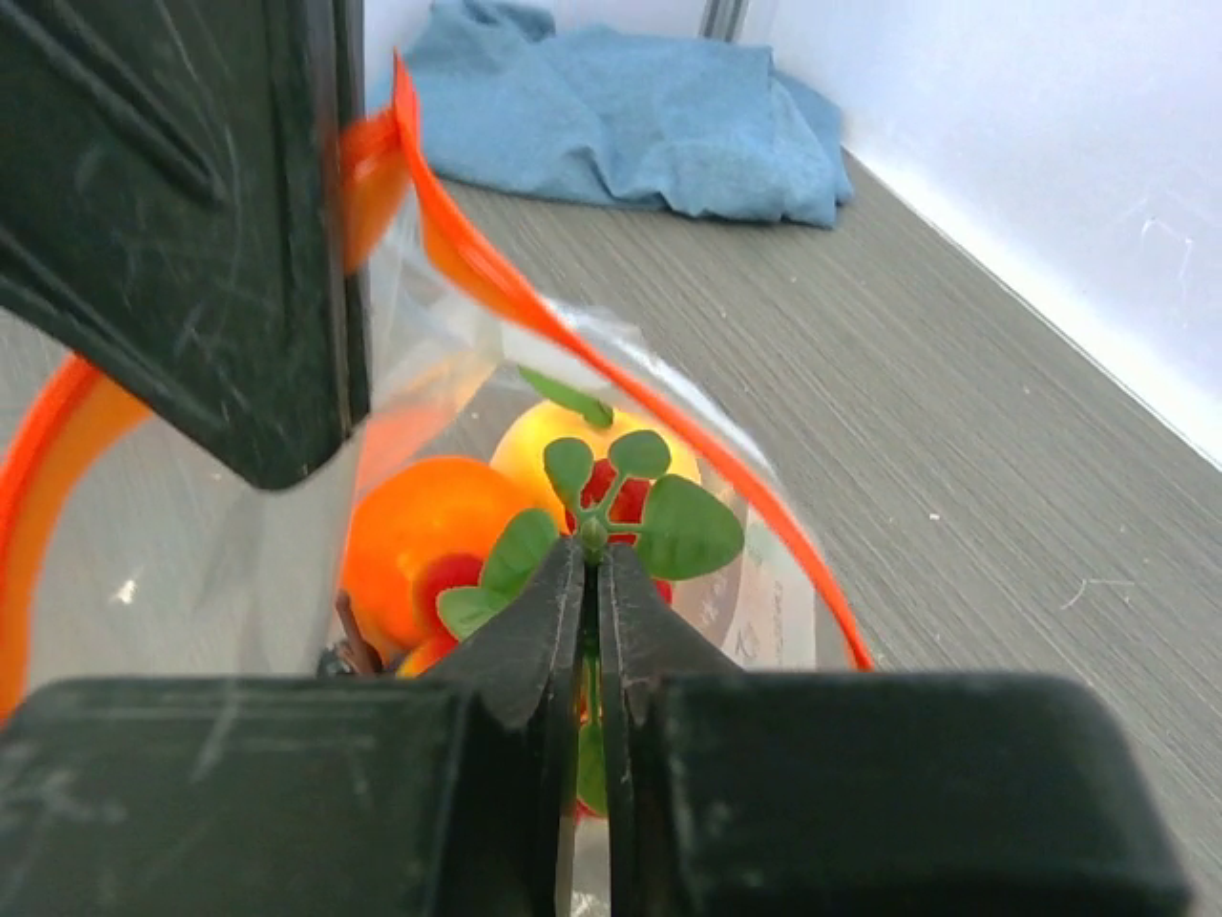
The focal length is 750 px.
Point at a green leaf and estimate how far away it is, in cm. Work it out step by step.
Location: (690, 535)
Edge pixels: (681, 580), (702, 488)
Size in pixels = √((702 - 681)² + (580 - 488)²) = 94 px
Physical size ≈ 2.0 cm
Depth = focal length · physical size / size in pixels = 750 · 2.0 / 94 = 16.0 cm
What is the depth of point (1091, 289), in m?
0.543
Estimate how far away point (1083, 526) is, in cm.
43.7
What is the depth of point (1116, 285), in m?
0.529
